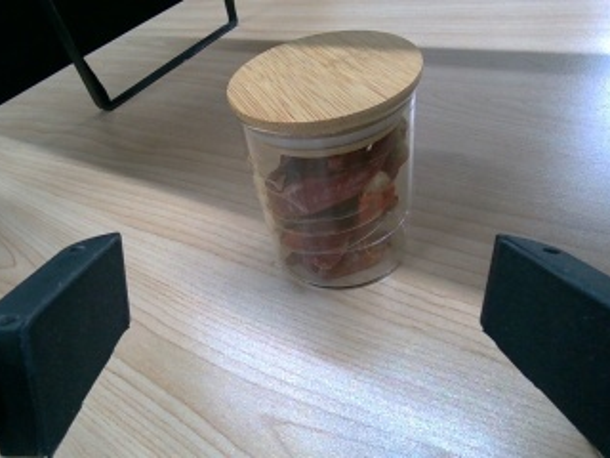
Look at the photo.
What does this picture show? It shows a clear jar of reddish-brown dried pieces with a wooden lid, seen between two dark gripper fingers.
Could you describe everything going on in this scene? A clear jar with a round wooden lid stands on a pale wood-grain surface, holding dried reddish-brown pieces. Two dark gripper fingers reach in from the left and right edges, with the jar between and beyond them. A thin black frame and a dark area are visible at the top left.
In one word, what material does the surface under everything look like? Wood
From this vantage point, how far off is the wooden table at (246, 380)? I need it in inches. ~5.8 in.
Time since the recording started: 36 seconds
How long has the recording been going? The recording has been going for 36 seconds.
